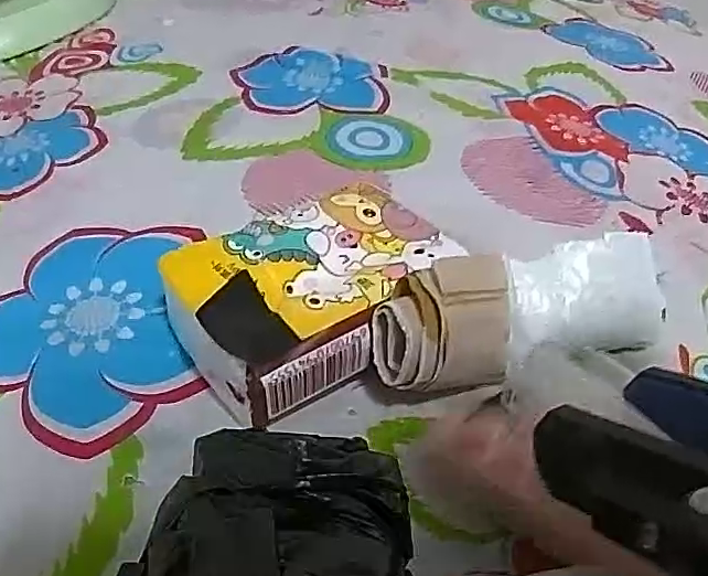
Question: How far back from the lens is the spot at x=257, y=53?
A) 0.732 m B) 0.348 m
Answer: B

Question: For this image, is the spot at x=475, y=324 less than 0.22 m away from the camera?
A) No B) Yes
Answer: B

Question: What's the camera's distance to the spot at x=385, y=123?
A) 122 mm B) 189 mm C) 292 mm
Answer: C

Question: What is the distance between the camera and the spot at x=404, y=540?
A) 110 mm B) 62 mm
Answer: A

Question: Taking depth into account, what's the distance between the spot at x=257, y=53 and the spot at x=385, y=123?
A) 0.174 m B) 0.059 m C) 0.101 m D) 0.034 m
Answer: C

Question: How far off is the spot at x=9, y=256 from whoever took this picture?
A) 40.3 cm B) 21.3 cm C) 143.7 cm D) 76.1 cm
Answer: B

